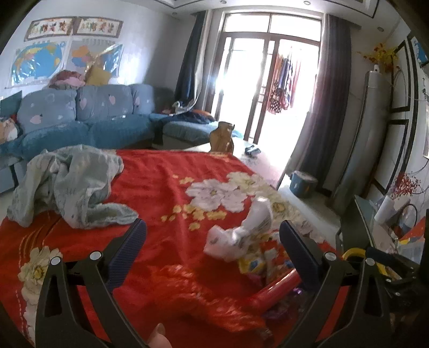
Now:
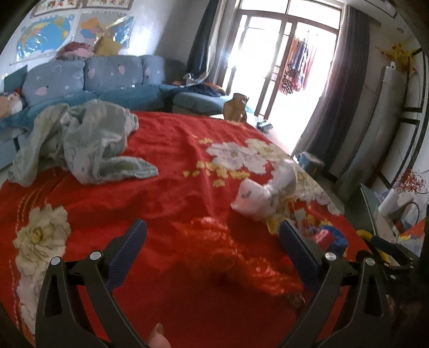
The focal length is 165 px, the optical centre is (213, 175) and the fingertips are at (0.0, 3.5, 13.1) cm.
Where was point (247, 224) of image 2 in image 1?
[218, 266]
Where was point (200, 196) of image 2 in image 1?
[173, 242]
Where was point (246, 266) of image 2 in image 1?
[206, 308]
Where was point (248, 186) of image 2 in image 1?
[215, 233]
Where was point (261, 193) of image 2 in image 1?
[226, 240]
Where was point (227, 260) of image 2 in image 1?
[188, 303]
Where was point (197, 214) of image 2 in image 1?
[170, 259]
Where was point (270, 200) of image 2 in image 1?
[237, 245]
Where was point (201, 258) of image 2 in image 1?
[167, 300]
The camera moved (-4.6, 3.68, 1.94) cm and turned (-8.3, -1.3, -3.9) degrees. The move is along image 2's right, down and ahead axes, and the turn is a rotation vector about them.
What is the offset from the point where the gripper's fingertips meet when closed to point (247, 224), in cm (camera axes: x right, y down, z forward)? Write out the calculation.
Match in image 1: (218, 266)
Lens distortion: noticeable, but triangulation still works here
With the camera's turn undone = (218, 266) rotated by (8.3, 1.3, 3.9) degrees = (216, 237)
Parallax in x = 216 − 247 = -31 px
Pixels from centre = 216 − 213 = 3 px
Depth = (focal length × move right − pixels from centre × move ahead) / parallax = (165 × (-4.6) − 3 × 1.94) / (-31) = (-759 − 5.82) / (-31) = -764.82 / (-31) = 24.7 cm
Right of the camera ≈ 5.4 cm
Down from the camera ≈ 7.6 cm
From the fingertips = (right, down, depth) − fingertips = (5.4, 7.6, 24.7) − (0.0, 3.5, 13.1) = (5.4, 4.1, 11.6) cm
Between the fingers? no
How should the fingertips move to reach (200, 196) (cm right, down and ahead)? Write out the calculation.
Match in image 1: (173, 242)
Lens distortion: too large to triangulate
Depth by eye ≈ 25.0 cm
Right of the camera = (x − centre x) × depth / focal length = (200 − 213) × 25.0 / 165 = -2.0 cm
Down from the camera = (y − centre y) × depth / focal length = (196 − 175) × 25.0 / 165 = 3.2 cm
From the fingertips = (right, down, depth) − fingertips = (-2.0, 3.2, 25.0) − (0.0, 3.5, 13.1) = (-2.0, -0.3, 11.9) cm
Between the fingers? no
